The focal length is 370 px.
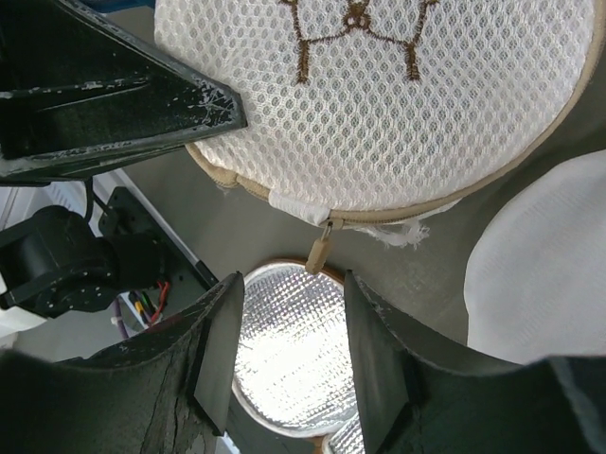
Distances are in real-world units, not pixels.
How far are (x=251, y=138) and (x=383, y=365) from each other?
94 mm

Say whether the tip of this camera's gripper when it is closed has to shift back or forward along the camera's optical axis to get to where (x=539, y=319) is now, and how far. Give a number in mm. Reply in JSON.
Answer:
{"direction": "forward", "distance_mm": 60}

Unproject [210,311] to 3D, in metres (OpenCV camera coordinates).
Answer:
(-0.025, 0.022, 0.099)

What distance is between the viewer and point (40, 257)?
11.86 inches

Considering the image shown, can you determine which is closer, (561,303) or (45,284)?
(561,303)

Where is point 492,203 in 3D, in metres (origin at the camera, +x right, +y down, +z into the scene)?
(0.135, -0.019, 0.262)

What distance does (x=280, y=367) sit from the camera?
345 mm

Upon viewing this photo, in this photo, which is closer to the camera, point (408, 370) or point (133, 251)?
point (408, 370)

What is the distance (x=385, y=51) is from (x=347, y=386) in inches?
10.45

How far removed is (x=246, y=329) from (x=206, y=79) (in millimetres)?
275

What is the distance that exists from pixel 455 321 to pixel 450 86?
7.79 inches

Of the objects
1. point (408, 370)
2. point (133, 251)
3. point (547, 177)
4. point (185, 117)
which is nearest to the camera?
point (408, 370)

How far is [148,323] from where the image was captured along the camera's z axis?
1.451ft

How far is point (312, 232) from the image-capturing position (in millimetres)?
334

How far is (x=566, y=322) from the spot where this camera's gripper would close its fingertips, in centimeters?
15.8

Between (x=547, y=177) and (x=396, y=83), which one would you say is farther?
(x=547, y=177)

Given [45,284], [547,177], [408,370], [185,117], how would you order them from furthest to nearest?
[45,284], [547,177], [185,117], [408,370]

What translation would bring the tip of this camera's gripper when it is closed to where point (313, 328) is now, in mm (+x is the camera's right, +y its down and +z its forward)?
(13, 66, 176)

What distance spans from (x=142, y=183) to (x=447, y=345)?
43.6 centimetres

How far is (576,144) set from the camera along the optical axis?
23.6 centimetres

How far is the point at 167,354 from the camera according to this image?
0.229ft

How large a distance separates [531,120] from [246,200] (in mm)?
272

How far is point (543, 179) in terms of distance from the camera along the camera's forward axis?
0.22 m

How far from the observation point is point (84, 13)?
12.5cm

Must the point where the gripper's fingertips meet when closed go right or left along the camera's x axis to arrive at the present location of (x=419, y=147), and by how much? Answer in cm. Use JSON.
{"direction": "right", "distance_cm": 4.7}

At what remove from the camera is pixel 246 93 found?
137 mm

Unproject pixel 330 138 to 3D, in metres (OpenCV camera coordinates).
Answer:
(0.010, -0.034, 0.138)
